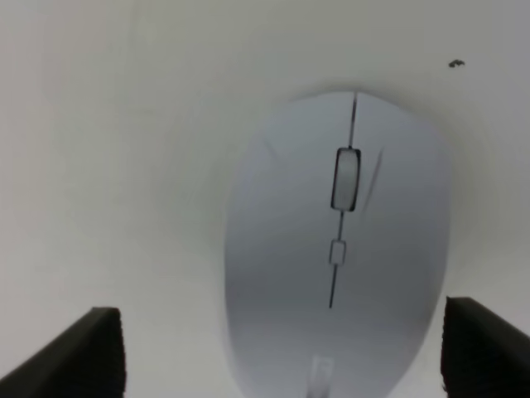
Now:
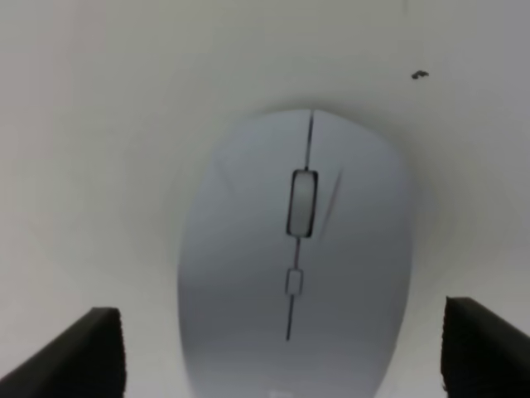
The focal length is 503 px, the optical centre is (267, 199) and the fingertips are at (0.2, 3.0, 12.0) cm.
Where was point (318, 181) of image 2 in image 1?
[361, 159]
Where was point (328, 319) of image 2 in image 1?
[366, 288]
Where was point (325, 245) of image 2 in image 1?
[367, 218]
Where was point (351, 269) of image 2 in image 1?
[391, 242]
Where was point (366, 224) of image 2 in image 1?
[406, 200]
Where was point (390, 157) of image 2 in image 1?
[428, 139]
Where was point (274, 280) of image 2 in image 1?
[318, 249]
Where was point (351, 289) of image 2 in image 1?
[390, 261]
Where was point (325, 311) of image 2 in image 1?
[364, 280]
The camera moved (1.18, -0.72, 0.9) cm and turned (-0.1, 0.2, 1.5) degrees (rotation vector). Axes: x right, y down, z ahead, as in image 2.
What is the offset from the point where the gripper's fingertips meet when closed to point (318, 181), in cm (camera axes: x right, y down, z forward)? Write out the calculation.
Same point in image 1: (361, 159)
Lens distortion: small
Without the rotation = (361, 159) rotated by (0.1, -0.2, -1.5) degrees = (358, 156)
Parallax in x = 358 - 318 = 40 px
Pixels from centre = 358 - 267 = 91 px
Depth = (focal length * move right - pixels from centre * move ahead) / parallax = (503 * 1.18 - 91 * 0.9) / 40 = (593.54 - 81.9) / 40 = 511.64 / 40 = 12.8 cm
Right of the camera = (x - centre x) * depth / focal length = (318 - 267) * 12.8 / 503 = 1.3 cm
Down from the camera = (y - centre y) * depth / focal length = (181 - 199) * 12.8 / 503 = -0.5 cm
Offset = (right, down, depth) - fingertips = (1.3, -0.5, 12.8) - (0.2, 3.0, 12.0) = (1.1, -3.5, 0.8) cm
Between the fingers? no
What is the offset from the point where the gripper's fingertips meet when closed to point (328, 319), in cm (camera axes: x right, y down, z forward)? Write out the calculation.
Same point in image 1: (366, 288)
Lens distortion: small
Without the rotation = (366, 288) rotated by (0.1, -0.2, -1.5) degrees = (366, 284)
Parallax in x = 366 - 328 = 38 px
Pixels from centre = 366 - 267 = 99 px
Depth = (focal length * move right - pixels from centre * move ahead) / parallax = (503 * 1.18 - 99 * 0.9) / 38 = (593.54 - 89.1) / 38 = 504.44 / 38 = 13.3 cm
Right of the camera = (x - centre x) * depth / focal length = (328 - 267) * 13.3 / 503 = 1.6 cm
Down from the camera = (y - centre y) * depth / focal length = (319 - 199) * 13.3 / 503 = 3.2 cm
Offset = (right, down, depth) - fingertips = (1.6, 3.2, 13.3) - (0.2, 3.0, 12.0) = (1.4, 0.2, 1.3) cm
Between the fingers? maybe
